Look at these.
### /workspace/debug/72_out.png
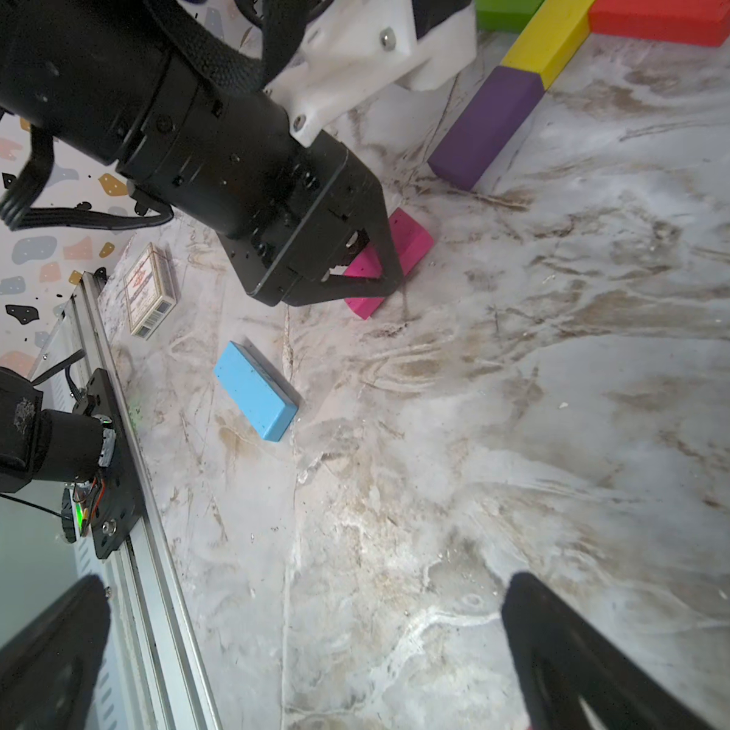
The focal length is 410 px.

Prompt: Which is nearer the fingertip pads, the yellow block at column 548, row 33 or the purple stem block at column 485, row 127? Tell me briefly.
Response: The nearer one: the purple stem block.

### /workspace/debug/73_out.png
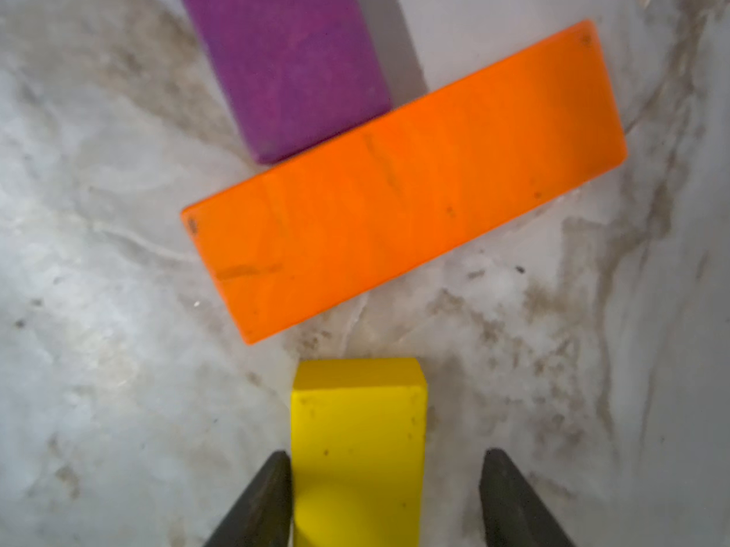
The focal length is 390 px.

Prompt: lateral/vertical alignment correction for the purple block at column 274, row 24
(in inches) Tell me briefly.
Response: Roughly 0.8 inches left and 3.5 inches up.

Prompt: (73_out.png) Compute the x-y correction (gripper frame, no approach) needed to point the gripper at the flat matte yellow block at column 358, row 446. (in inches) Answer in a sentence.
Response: The offset is 0.3 inches left and 0.6 inches up.

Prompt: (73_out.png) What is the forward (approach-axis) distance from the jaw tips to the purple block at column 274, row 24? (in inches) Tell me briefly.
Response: About 0.6 inches.

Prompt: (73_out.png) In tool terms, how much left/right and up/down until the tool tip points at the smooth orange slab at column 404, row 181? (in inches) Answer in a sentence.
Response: Move 0.1 inches right and 2.5 inches up.

